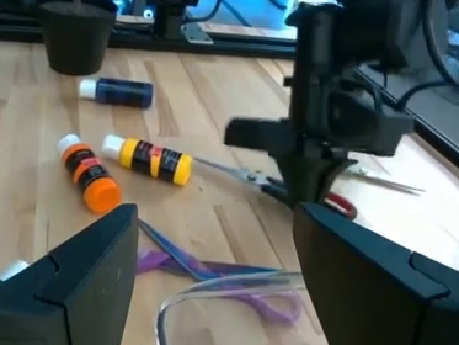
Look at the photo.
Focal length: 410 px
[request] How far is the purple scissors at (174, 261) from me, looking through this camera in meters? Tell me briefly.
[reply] Its depth is about 0.355 m.
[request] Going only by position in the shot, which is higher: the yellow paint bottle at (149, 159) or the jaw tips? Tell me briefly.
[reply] In the shot, the yellow paint bottle at (149, 159) appears higher than the jaw tips.
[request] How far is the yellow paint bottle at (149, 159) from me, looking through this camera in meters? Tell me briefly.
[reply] Its depth is about 0.434 m.
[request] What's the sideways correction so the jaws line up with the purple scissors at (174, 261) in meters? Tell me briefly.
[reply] 0.024 m to the left, roughly.
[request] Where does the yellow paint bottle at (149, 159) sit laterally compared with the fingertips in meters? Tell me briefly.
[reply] Around 0.053 m to the left.
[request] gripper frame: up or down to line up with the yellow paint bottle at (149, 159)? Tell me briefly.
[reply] Move down.
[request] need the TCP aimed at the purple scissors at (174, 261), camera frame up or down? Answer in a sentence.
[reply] Shift down, then it points at the purple scissors at (174, 261).
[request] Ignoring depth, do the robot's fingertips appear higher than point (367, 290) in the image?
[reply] Yes.
